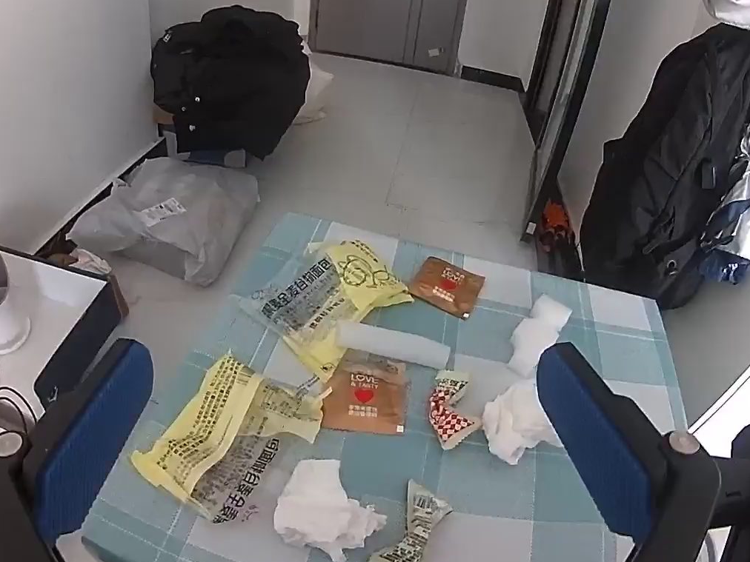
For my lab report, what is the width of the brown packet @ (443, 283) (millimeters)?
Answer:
63 millimetres
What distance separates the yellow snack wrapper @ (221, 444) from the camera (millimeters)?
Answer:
267 millimetres
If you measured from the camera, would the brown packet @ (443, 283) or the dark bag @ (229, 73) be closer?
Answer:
the brown packet
